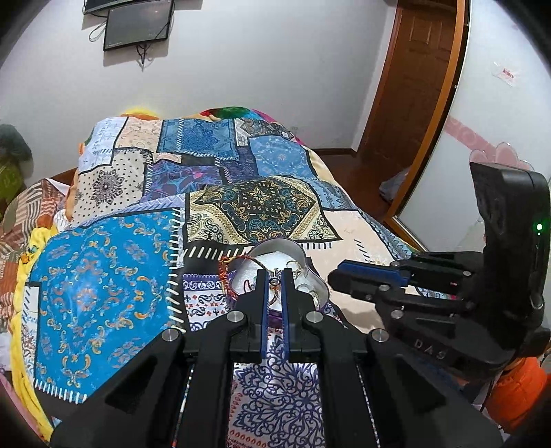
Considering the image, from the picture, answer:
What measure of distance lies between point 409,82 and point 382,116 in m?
0.482

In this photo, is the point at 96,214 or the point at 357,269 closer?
the point at 357,269

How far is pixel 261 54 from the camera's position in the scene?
1114 mm

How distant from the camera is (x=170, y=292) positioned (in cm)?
18.6

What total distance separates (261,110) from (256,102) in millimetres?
83

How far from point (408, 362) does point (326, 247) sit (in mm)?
260

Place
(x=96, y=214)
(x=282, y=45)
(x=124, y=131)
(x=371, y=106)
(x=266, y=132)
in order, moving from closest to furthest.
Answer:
(x=96, y=214) → (x=124, y=131) → (x=266, y=132) → (x=282, y=45) → (x=371, y=106)

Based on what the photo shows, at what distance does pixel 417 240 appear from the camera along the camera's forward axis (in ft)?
3.760

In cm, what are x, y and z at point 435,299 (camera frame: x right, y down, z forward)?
(9.4, 4.6, 9.3)

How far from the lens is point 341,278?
0.489ft

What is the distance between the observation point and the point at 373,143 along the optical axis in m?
1.896

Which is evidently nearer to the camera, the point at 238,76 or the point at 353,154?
the point at 238,76

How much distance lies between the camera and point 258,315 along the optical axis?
0.080 meters

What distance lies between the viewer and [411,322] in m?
0.084

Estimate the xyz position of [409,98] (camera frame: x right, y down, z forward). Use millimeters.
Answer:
(1193, -1108, 1377)

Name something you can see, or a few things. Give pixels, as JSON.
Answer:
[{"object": "jewelry box", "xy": [258, 270]}]

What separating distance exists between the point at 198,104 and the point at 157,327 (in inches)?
55.65

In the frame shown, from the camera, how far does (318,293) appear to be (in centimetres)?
21.1
